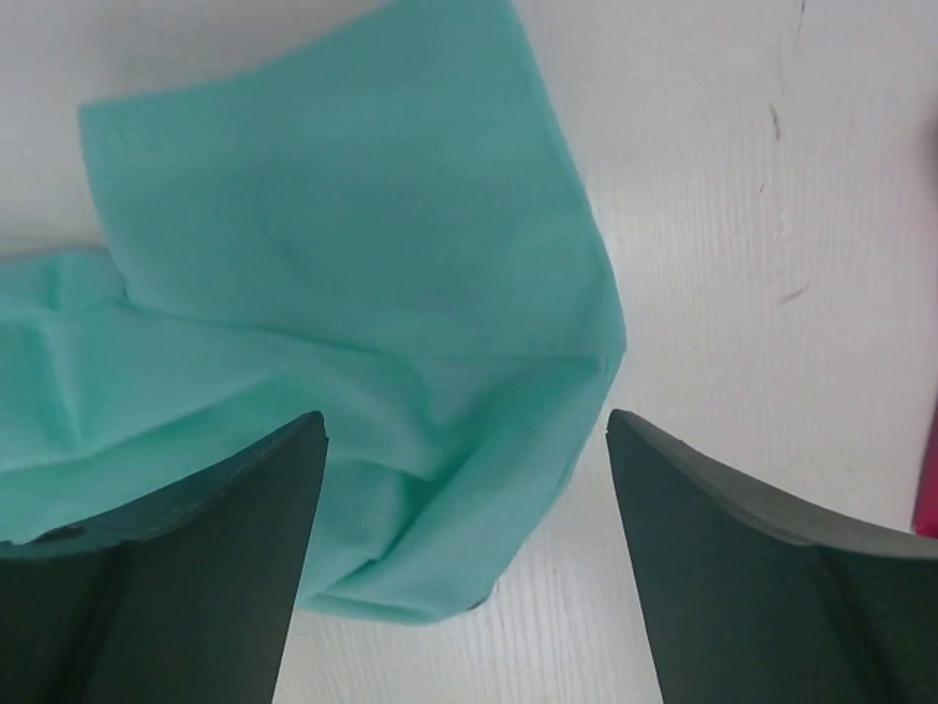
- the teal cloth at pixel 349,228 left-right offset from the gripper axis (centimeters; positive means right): -4.3
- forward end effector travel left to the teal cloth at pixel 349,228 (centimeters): 8.8
